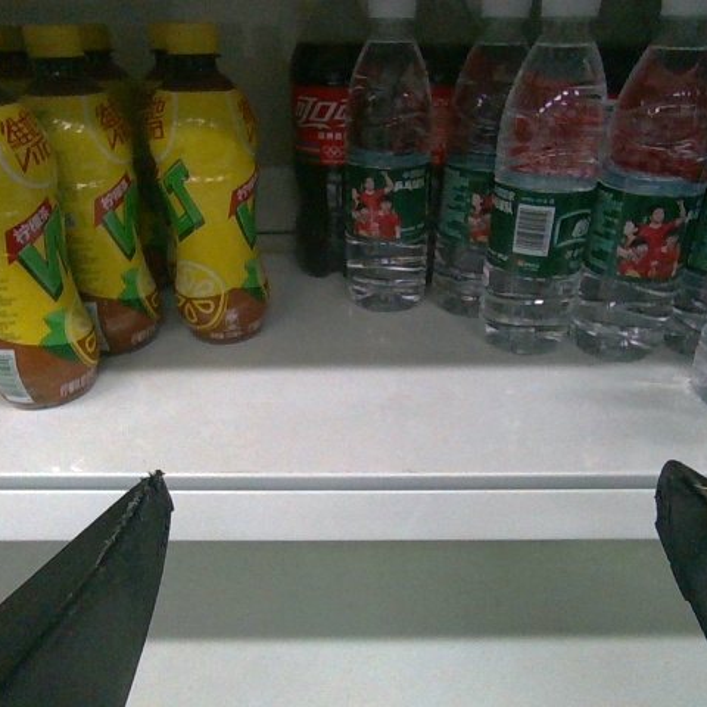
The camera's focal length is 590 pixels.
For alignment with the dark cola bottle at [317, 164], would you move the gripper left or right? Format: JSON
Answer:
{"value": "left"}
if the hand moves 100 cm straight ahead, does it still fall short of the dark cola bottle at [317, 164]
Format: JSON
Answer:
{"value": false}
